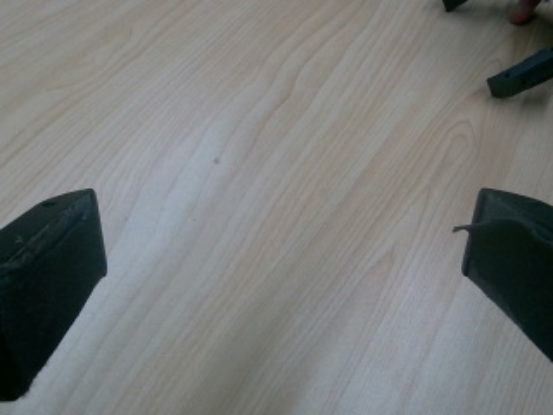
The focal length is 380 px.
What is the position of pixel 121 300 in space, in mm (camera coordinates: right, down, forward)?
(-77, 46, 181)

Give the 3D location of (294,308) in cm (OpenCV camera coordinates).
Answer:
(0.9, 5.1, 19.1)

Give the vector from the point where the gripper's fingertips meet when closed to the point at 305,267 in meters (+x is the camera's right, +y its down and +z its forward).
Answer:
(0.011, 0.030, 0.089)

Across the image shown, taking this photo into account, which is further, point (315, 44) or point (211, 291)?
point (315, 44)

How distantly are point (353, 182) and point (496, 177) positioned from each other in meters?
0.094

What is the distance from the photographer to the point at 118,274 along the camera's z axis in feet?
0.614

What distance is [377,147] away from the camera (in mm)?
243

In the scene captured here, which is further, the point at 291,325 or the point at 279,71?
the point at 279,71

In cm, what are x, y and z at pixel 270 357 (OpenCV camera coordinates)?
(-0.3, 7.1, 17.9)

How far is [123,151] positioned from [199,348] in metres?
0.123

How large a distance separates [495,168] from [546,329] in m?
0.204

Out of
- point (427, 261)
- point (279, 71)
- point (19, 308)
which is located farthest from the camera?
point (279, 71)

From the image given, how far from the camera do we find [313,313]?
0.626ft

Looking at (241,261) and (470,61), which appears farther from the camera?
(470,61)

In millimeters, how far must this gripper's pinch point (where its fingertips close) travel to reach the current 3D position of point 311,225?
103

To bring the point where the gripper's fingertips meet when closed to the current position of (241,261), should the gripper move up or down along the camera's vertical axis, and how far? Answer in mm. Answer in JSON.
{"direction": "down", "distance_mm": 27}

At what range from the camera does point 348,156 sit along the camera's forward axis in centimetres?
23.8

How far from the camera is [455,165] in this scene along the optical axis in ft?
0.803

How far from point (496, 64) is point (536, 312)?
11.18 inches

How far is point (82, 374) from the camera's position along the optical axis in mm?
165

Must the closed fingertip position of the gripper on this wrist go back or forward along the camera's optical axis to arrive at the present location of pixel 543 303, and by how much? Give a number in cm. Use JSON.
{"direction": "back", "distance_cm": 4.1}

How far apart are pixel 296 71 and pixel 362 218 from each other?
0.119 meters

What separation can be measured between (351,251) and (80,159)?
0.542ft

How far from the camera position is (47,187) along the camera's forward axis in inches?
8.03

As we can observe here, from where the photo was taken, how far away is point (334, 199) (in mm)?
223

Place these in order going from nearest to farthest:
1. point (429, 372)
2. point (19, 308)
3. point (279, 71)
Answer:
point (19, 308) < point (429, 372) < point (279, 71)

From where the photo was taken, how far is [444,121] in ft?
0.856
